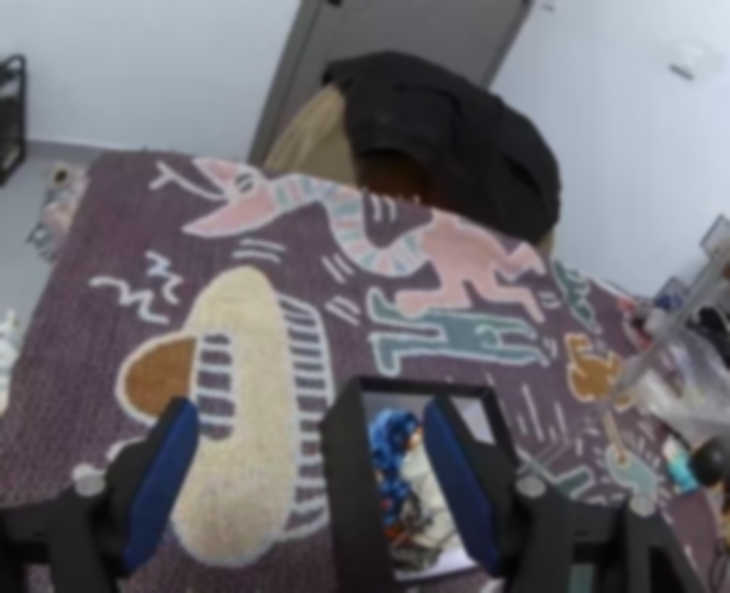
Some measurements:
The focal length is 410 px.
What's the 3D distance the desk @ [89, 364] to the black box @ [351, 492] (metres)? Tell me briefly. About 0.170 m.
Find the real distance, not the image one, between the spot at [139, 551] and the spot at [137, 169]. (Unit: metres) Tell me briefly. Best guess: 0.363 m.
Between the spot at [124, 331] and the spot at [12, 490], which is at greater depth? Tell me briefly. The spot at [124, 331].
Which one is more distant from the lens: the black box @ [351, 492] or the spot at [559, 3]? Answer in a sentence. The more distant is the spot at [559, 3].
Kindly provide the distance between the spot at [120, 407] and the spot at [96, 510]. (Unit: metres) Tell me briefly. Around 0.168 m, point to point.
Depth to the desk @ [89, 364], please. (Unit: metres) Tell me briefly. 0.205 m, roughly.
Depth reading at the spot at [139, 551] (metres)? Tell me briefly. Approximately 0.061 m.
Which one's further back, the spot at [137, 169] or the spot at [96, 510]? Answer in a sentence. The spot at [137, 169] is deeper.
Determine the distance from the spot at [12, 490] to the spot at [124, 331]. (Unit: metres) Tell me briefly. Straight line: 0.131 m.
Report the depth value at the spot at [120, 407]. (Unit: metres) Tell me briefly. Estimated at 0.202 m.
